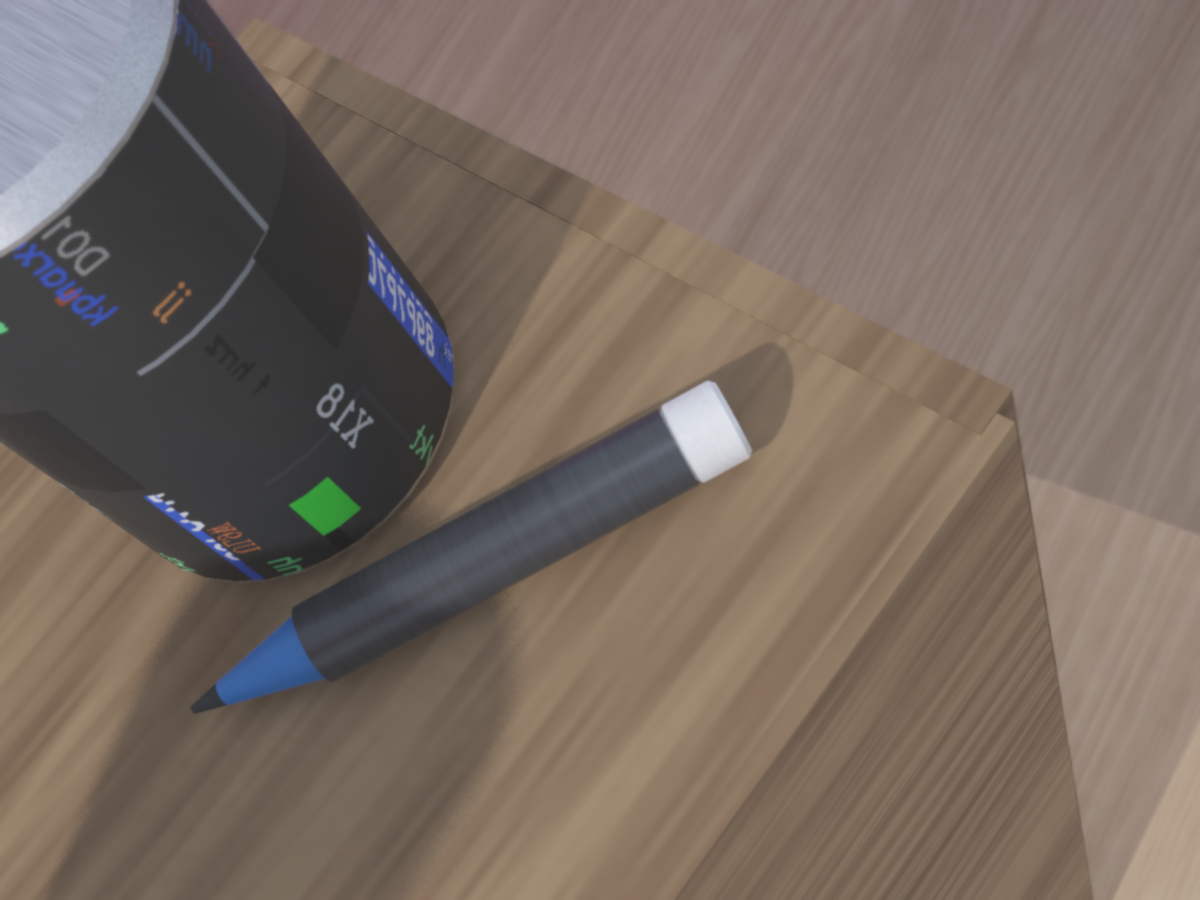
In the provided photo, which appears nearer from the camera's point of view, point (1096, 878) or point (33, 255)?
point (33, 255)

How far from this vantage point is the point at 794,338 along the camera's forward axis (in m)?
0.283

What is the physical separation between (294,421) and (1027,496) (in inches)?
5.62

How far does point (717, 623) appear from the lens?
26.2 centimetres

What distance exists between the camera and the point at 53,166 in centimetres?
20.1

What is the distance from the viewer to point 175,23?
0.213 metres

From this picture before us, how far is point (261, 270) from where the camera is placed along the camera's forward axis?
0.770 ft

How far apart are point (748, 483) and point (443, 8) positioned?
6.747ft

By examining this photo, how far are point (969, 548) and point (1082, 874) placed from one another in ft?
1.096

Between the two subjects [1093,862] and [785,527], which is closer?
[785,527]

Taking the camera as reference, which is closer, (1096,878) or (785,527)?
(785,527)

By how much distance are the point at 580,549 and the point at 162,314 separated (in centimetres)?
8.9

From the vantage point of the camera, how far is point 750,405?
280mm

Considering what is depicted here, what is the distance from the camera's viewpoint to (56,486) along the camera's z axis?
0.322 meters

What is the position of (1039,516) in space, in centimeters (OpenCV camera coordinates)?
(21.8, 3.3, 76.1)

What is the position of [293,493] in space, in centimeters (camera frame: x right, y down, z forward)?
(-5.3, 0.8, 26.7)

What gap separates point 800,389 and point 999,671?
9.5 cm

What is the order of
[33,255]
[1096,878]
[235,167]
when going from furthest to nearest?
[1096,878]
[235,167]
[33,255]

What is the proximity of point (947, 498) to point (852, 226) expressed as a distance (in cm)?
160.8

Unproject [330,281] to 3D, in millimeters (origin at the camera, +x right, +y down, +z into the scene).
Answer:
(-44, -28, 252)

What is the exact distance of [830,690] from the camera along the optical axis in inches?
10.00

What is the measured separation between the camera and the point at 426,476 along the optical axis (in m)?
0.294

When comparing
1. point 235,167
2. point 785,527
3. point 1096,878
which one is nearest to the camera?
point 235,167
